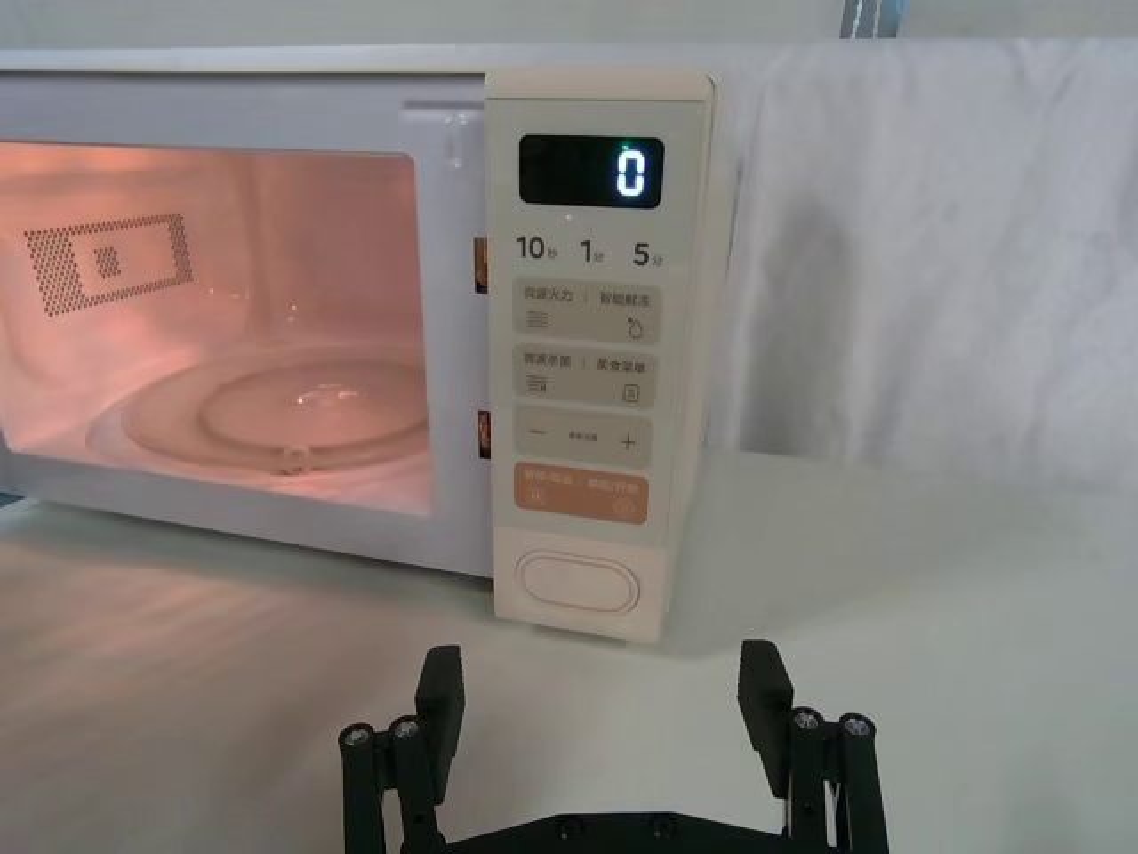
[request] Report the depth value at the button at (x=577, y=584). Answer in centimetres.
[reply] 32.0
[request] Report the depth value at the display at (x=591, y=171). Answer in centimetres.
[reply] 24.9
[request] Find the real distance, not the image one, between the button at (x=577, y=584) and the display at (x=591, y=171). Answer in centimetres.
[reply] 17.7
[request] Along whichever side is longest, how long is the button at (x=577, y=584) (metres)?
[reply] 0.056
